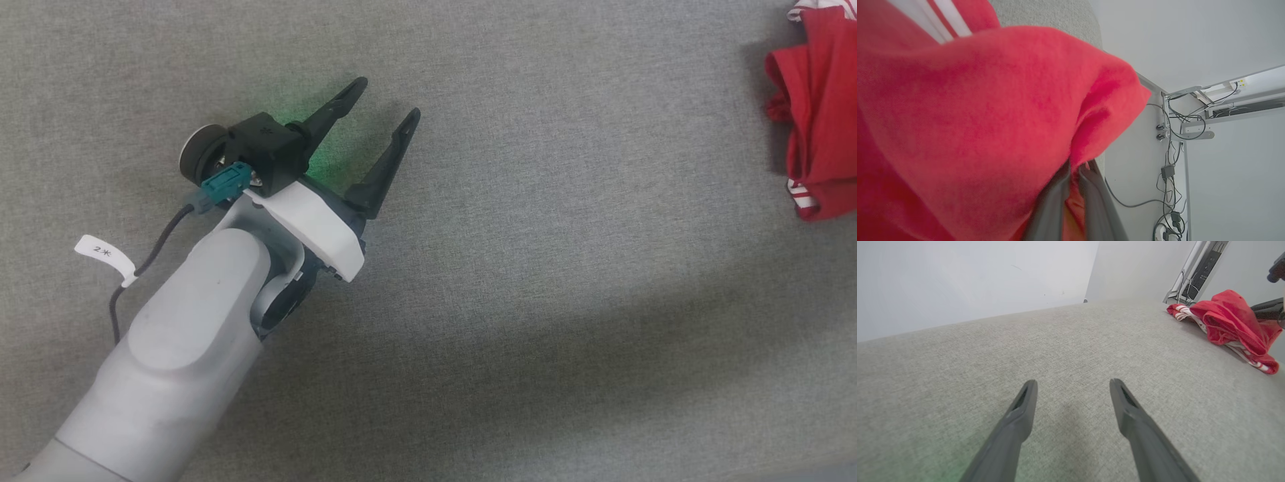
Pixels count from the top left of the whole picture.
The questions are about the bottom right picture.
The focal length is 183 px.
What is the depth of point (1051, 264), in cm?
45.3
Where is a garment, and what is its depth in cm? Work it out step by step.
Position in the image: (1231, 317)
Opposite edges: (1218, 345), (1247, 303)
Apparent size = √((1247 − 1218)² + (345 − 303)²) = 51 px
Physical size ≈ 8.4 cm
Distance from the camera = focal length × physical size ÷ apparent size = 183 × 8.4 ÷ 51 = 30.1 cm
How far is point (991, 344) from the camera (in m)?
0.17
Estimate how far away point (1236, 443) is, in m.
0.13
